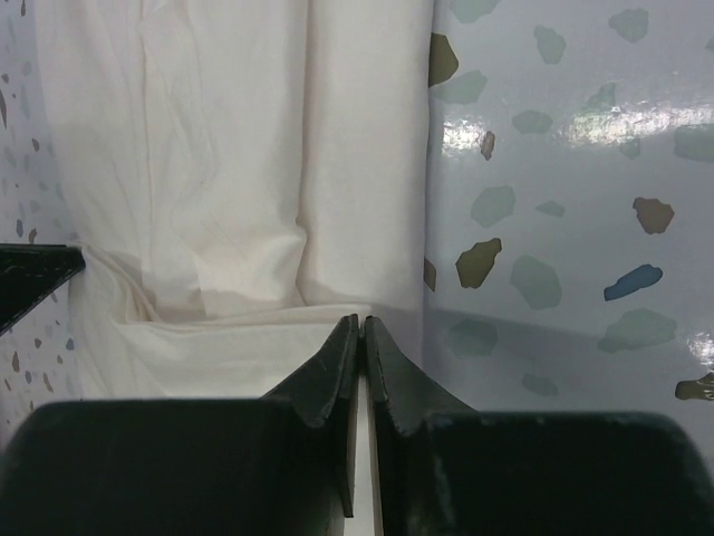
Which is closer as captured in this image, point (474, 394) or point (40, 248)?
point (474, 394)

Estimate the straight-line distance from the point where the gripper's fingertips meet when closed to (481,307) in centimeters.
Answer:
4.2

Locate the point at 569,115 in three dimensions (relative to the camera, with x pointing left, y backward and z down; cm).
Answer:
(-5.9, -12.6, -4.6)

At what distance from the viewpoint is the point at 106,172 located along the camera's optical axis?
9.86 inches

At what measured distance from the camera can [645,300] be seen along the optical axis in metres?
0.12

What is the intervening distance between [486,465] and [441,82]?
13.8 centimetres

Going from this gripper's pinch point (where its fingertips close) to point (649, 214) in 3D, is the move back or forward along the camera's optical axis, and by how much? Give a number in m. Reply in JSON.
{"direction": "back", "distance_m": 0.029}

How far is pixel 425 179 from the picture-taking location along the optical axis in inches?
6.07

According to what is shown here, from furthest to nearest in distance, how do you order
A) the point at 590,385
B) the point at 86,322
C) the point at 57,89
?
the point at 86,322
the point at 57,89
the point at 590,385

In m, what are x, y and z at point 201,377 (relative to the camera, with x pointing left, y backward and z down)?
(0.079, -0.210, 0.049)

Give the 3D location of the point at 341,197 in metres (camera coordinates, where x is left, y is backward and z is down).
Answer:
(0.009, -0.171, -0.030)

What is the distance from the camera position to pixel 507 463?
3.1cm

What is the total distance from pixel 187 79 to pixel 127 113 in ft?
0.18

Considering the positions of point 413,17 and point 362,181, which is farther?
point 362,181

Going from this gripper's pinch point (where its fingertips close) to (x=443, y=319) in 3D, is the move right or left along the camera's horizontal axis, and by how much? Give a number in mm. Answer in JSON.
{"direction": "right", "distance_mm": 30}

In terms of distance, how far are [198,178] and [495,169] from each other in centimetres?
13.3

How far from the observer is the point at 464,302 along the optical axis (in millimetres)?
155

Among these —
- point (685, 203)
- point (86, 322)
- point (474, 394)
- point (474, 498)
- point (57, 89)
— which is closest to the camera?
point (474, 498)

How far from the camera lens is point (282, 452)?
33 millimetres

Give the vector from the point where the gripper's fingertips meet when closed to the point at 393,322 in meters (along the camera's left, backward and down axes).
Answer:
(-0.012, -0.021, 0.000)

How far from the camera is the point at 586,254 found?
0.13 metres

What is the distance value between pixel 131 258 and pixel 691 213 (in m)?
0.26

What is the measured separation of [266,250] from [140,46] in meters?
0.13

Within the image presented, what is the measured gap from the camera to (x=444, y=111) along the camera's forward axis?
0.15m

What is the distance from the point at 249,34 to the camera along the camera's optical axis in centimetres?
17.5

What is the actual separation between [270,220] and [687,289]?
0.14 m

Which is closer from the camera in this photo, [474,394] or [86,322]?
[474,394]
